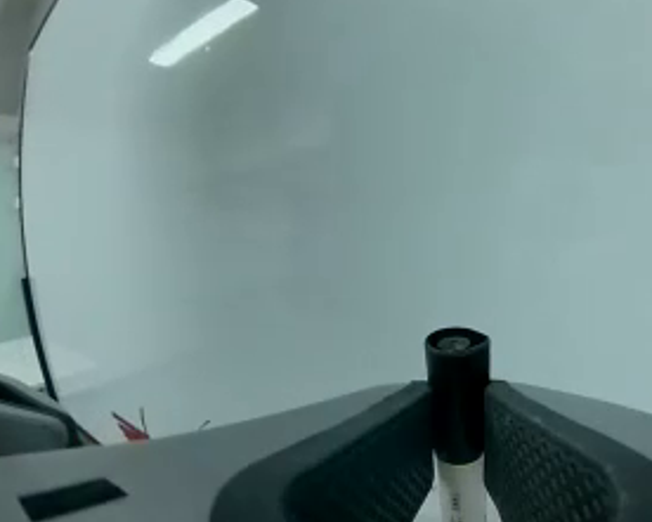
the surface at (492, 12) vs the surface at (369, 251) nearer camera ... the surface at (492, 12)
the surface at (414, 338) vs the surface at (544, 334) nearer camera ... the surface at (544, 334)
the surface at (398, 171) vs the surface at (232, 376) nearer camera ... the surface at (398, 171)
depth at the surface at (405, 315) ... 183 millimeters
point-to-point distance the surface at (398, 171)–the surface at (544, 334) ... 105 millimeters
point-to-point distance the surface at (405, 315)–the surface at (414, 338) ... 13 millimeters
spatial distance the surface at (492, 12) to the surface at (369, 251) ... 136 millimeters
